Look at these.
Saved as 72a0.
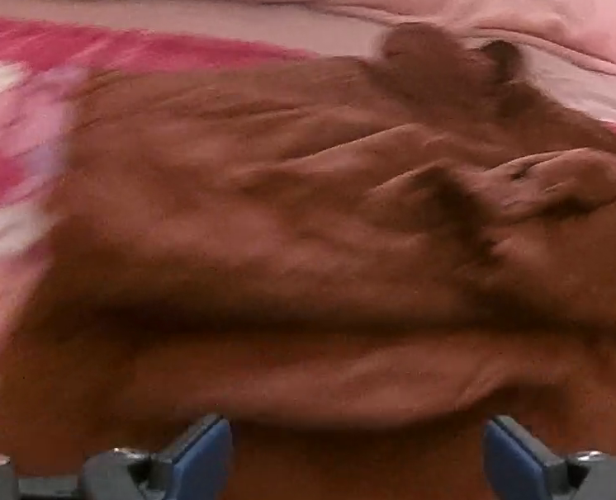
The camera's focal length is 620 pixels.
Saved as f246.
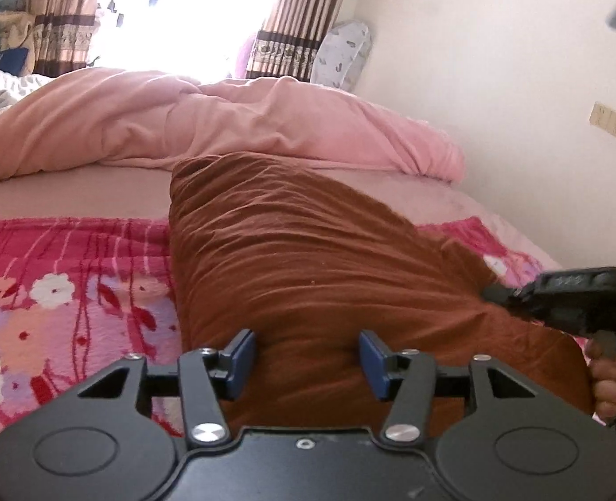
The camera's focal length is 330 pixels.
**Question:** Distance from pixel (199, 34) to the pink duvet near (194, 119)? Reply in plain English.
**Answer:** It's about 2417 millimeters.

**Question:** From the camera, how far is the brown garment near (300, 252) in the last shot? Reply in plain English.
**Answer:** Close to 180 millimeters.

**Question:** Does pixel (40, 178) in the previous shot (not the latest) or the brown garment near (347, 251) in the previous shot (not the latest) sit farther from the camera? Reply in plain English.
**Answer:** Pixel (40, 178) in the previous shot (not the latest) lies farther out.

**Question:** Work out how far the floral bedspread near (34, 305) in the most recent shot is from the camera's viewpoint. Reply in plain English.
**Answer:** The floral bedspread near (34, 305) in the most recent shot sits about 220 millimeters away.

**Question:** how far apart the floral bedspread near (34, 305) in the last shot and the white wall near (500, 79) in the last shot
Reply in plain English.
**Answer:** roughly 1775 millimeters

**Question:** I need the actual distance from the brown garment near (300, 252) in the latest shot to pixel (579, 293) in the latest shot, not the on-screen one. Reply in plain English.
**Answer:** The distance is about 206 millimeters.

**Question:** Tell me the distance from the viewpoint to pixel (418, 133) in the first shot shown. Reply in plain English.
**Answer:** I'd estimate 388 millimeters.

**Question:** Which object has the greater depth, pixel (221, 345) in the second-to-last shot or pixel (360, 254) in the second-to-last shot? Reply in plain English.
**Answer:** It would be pixel (360, 254) in the second-to-last shot.

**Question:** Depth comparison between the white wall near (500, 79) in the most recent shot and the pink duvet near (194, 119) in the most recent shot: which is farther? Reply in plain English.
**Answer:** That would be the white wall.

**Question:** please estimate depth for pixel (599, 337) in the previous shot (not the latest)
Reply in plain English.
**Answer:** Looks like 287 millimeters.

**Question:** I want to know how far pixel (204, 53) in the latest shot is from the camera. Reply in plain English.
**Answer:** Its depth is about 2348 millimeters.

